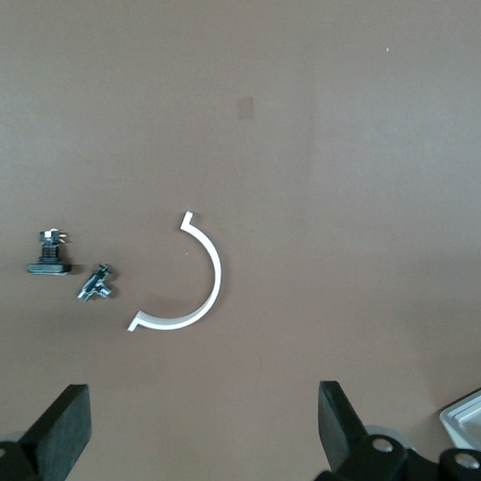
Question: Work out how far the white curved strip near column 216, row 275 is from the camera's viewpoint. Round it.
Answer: 57 cm

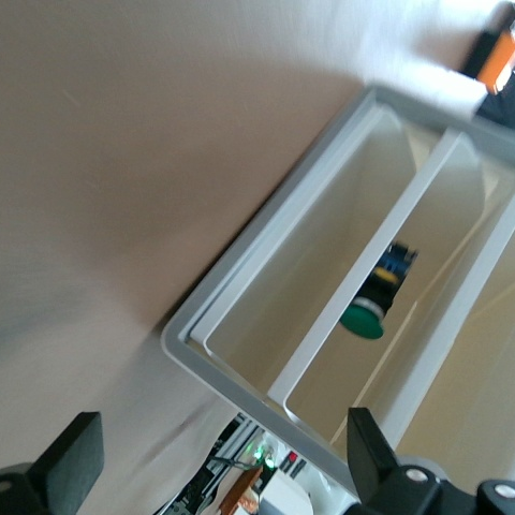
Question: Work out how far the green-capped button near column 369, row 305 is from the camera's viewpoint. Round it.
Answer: 32 cm

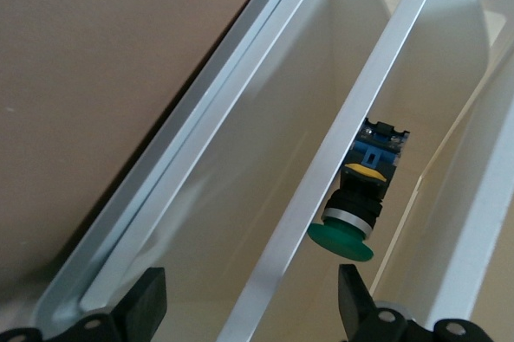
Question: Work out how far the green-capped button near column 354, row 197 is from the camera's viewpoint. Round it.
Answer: 20 cm

